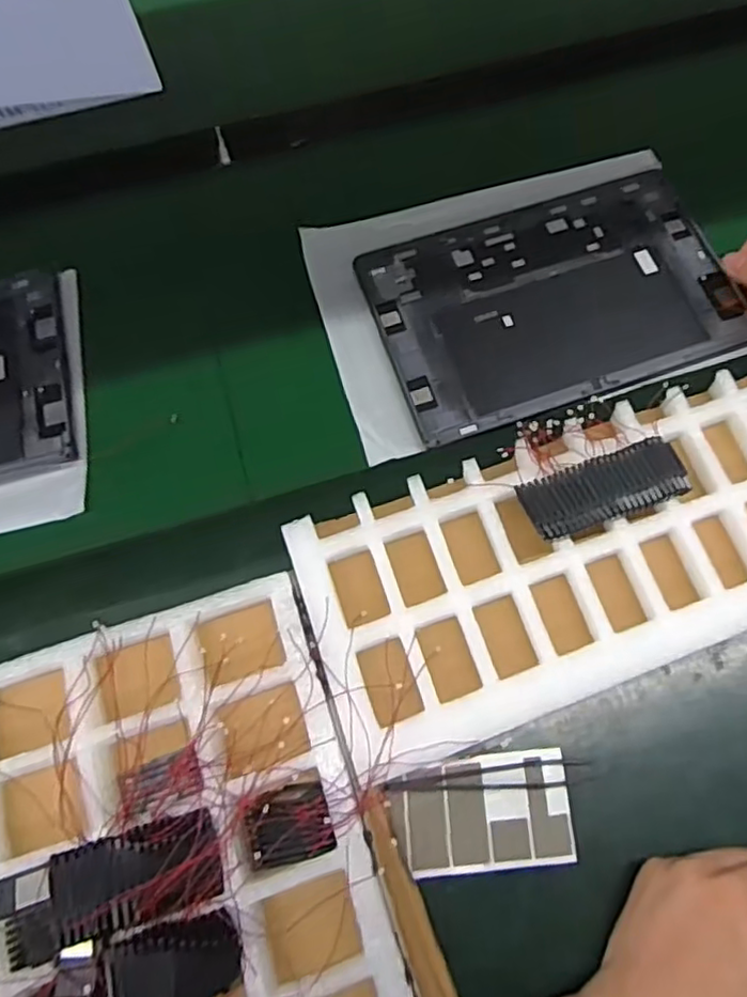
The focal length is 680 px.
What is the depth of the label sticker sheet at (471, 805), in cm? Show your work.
Edge pixels: (393, 823), (570, 804)
True span ≈ 9.7 cm
Apparent span = √((570 - 393)² + (823 - 804)²) = 178 px
Depth = focal length × true span / apparent span = 680 × 9.7 / 178 = 37.1 cm
